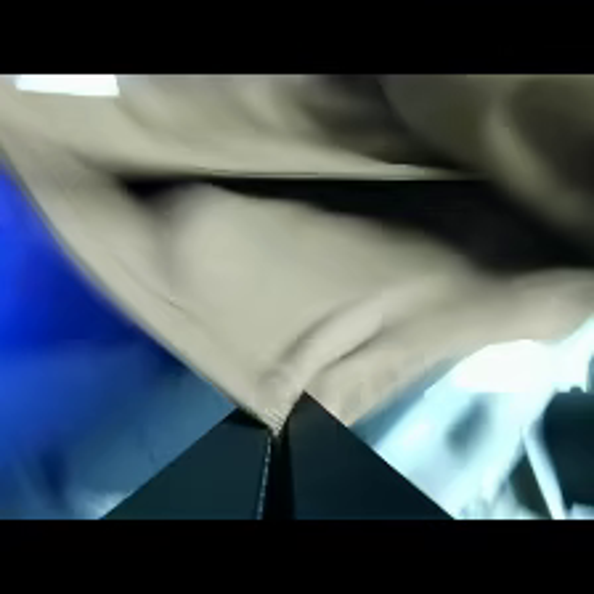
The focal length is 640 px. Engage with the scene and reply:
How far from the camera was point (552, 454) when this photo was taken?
27.20 inches

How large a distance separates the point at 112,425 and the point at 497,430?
0.425 metres

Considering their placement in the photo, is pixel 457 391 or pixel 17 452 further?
pixel 457 391

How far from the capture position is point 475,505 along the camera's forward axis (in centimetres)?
59.5

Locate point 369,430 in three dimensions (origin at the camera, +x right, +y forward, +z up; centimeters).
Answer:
(8.1, 55.6, -10.8)

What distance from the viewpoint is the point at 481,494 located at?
0.604 meters

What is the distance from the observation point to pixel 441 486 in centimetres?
60.1

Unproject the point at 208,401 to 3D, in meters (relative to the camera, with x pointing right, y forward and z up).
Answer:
(-0.047, 0.437, -0.065)

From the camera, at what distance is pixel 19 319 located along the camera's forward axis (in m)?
0.356

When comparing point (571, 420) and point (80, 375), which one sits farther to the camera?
point (571, 420)

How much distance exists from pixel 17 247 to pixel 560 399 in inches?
22.62

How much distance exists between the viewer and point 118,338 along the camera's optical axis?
39.2cm

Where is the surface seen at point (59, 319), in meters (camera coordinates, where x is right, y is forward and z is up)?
(-0.126, 0.369, -0.007)

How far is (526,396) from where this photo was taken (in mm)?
693

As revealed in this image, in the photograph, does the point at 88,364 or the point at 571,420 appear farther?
the point at 571,420

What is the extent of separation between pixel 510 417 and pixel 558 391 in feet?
0.238

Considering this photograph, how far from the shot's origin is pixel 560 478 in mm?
698

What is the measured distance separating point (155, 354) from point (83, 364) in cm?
4.8

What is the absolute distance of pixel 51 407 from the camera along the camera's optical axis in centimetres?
37.0

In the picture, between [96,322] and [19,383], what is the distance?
0.182 feet

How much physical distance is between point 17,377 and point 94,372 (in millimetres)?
44
